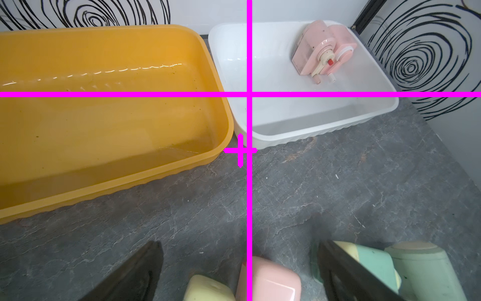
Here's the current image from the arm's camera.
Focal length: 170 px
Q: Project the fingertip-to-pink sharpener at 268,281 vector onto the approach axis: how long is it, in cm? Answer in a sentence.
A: Along where the gripper points, the separation between its tips and the pink sharpener at 268,281 is 3.7 centimeters.
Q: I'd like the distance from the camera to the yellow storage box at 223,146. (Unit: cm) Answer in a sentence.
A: The yellow storage box at 223,146 appears at a camera distance of 22.9 centimeters.
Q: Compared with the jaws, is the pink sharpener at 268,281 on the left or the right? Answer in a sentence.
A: Horizontally, the pink sharpener at 268,281 is offset from the gripper to the right.
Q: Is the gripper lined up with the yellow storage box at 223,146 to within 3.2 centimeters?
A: yes
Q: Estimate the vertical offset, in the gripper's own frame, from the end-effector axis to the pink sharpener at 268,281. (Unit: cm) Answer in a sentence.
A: In the gripper's own frame, the pink sharpener at 268,281's up/down displacement from the approach line is 10.4 centimeters down.
